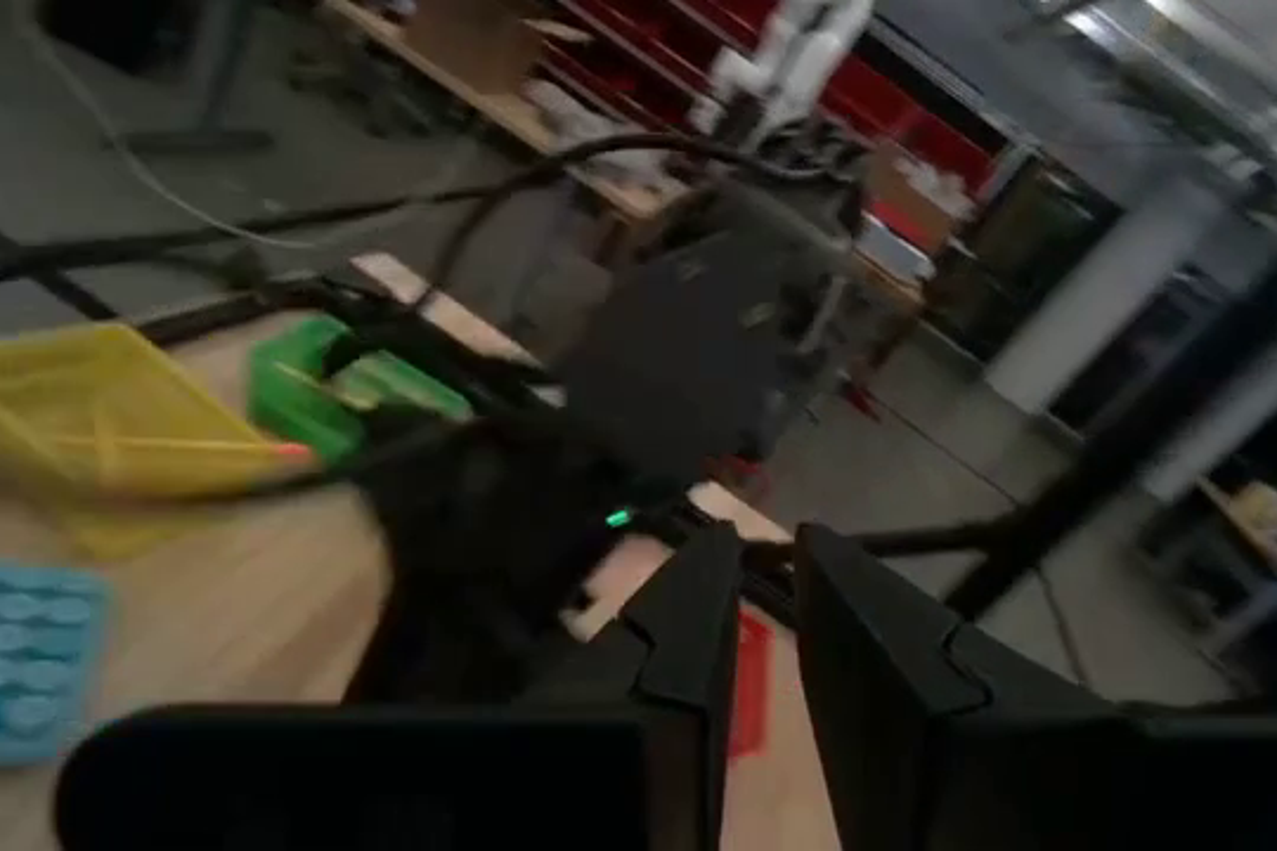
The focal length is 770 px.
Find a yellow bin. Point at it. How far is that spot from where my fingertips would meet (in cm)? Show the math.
Where the fingertips would meet: pixel (775, 566), depth: about 11.0 cm
Yellow bin: pixel (76, 405), depth: about 51.6 cm
Forward = object depth - fingertip depth = 51.6 - 11.0 = 40.6 cm
Right of the fingertips: about -43.7 cm
Down from the fingertips: about -3.8 cm
Straight-line distance = sqrt(forward^2 + right^2 + down^2) = sqrt(40.6^2 + (-43.7)^2 + (-3.8)^2) = 59.8 cm
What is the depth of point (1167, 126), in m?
4.583
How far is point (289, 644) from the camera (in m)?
0.480
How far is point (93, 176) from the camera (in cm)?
217.7
